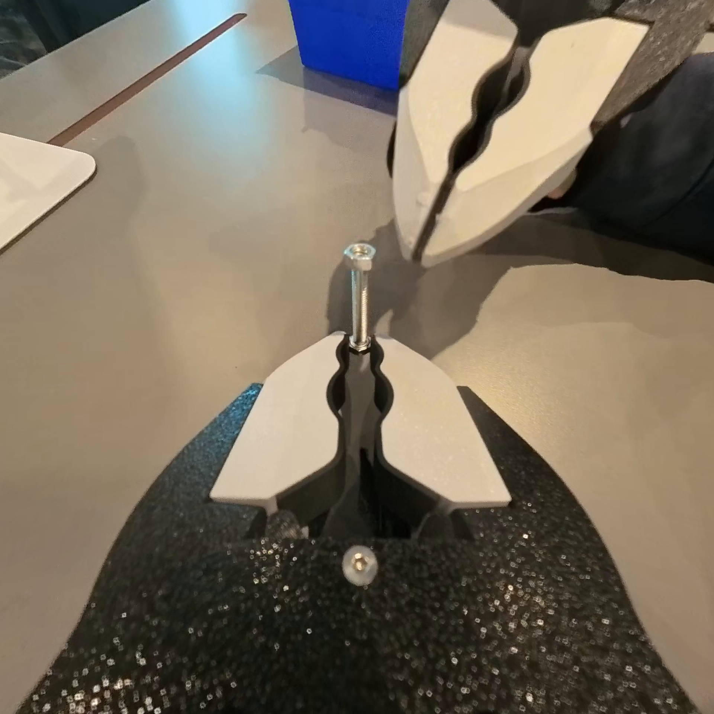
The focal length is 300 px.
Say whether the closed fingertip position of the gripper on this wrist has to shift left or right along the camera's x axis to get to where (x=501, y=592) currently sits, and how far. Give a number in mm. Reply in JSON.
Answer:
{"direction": "right", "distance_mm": 22}

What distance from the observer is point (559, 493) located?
0.065 m

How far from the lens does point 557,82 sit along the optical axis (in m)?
0.089

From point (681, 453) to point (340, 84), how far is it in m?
0.424

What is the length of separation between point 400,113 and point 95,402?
0.663ft

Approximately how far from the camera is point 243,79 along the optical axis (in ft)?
1.098

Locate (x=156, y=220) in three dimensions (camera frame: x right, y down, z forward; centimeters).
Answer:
(-15.6, -10.6, 23.2)

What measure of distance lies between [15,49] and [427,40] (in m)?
3.344

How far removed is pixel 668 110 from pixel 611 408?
15.6 centimetres

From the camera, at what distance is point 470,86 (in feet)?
0.312

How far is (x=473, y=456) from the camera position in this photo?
0.240ft

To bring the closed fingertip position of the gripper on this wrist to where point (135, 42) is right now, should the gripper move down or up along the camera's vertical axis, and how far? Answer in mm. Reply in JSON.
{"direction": "up", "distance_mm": 396}

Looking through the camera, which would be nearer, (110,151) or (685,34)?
(685,34)

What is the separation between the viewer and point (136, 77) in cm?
34.1

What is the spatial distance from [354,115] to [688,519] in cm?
38.1

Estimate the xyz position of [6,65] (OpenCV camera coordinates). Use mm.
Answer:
(-2066, -1720, 1766)

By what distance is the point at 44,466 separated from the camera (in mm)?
151

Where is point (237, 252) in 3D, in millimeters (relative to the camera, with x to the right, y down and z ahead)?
(-86, -75, 216)

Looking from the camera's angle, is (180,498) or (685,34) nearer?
(180,498)

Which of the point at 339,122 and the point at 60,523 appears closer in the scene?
the point at 60,523

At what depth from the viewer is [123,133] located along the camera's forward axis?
0.290 metres

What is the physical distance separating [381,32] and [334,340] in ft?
1.089

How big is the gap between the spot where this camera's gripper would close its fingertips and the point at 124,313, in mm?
159

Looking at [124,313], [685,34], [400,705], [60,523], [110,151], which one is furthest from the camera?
[110,151]

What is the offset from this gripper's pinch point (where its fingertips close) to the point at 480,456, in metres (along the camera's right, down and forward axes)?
(0.029, 0.033, -0.071)

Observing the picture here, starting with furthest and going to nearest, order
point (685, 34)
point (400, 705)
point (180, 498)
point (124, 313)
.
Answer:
point (124, 313), point (685, 34), point (180, 498), point (400, 705)

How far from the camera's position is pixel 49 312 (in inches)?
7.67
